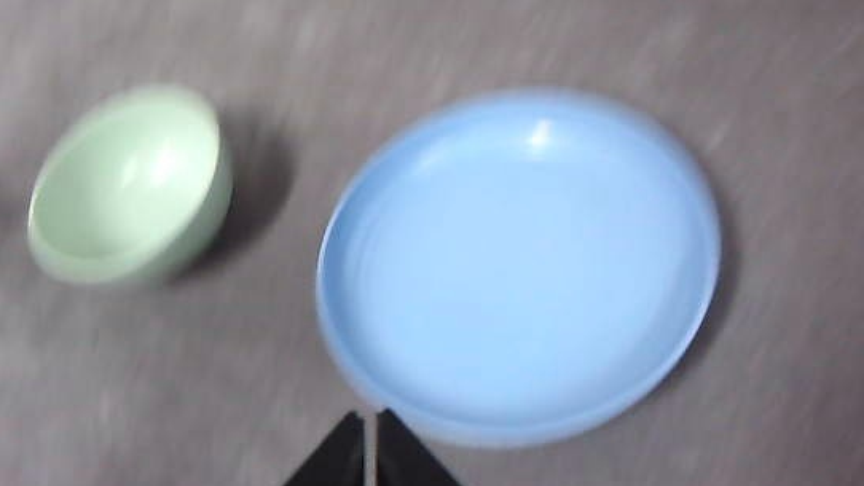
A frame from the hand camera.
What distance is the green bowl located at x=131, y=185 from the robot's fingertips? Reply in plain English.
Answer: The green bowl located at x=131, y=185 sits 42.6 centimetres from the gripper's fingertips.
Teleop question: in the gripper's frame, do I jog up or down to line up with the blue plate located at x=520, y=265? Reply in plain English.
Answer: In gripper coordinates, pointing straight at the blue plate located at x=520, y=265 requires the gripper to move down.
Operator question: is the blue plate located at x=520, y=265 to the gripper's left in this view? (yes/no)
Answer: No.
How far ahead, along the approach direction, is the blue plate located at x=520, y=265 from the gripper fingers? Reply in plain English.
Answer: The remaining forward travel before the fingers are even with the blue plate located at x=520, y=265 is 25.4 centimetres.
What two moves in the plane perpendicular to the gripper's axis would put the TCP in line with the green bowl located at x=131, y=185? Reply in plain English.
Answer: In the gripper frame, pointing the fingers straight at the green bowl located at x=131, y=185 calls for a shift of 16.5 centimetres to the left and 6.1 centimetres down.
